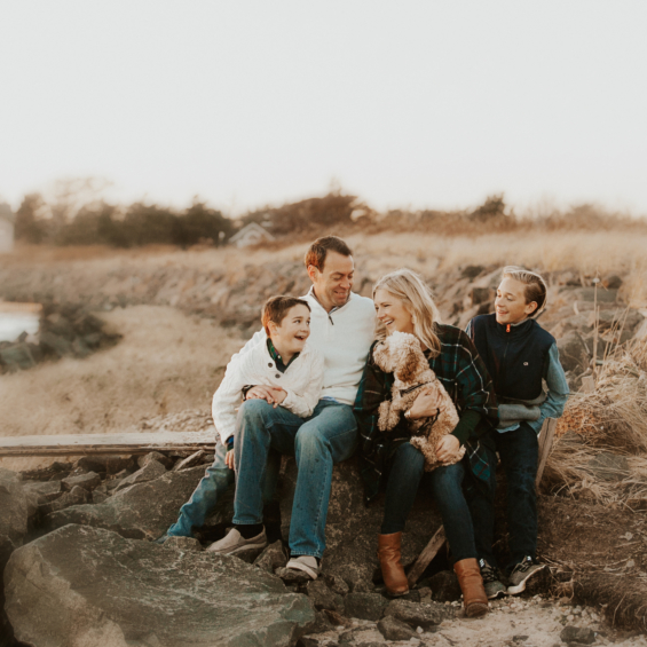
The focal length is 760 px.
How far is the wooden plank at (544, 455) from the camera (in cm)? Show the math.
Edges: (550, 417), (536, 494)
True size: about 43.4 cm
Size in pixels = sqrt((550 - 536)^2 + (494 - 417)^2) = 78 px
Distance = focal length * true size / size in pixels = 760 * 43.4 / 78 = 422.9 cm
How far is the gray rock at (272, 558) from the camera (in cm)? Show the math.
Edges: (280, 540), (256, 567)
True size: about 16.6 cm
Size in pixels = sqrt((280 - 256)^2 + (567 - 540)^2) = 36 px
Distance = focal length * true size / size in pixels = 760 * 16.6 / 36 = 350.4 cm
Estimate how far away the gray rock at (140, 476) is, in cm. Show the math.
Edges: (116, 491), (160, 462)
True size: about 30.3 cm
Size in pixels = sqrt((160 - 116)^2 + (491 - 462)^2) = 53 px
Distance = focal length * true size / size in pixels = 760 * 30.3 / 53 = 434.5 cm
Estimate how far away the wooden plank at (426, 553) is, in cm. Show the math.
Edges: (444, 530), (408, 582)
True size: about 32.4 cm
Size in pixels = sqrt((444 - 408)^2 + (582 - 530)^2) = 63 px
Distance = focal length * true size / size in pixels = 760 * 32.4 / 63 = 390.9 cm
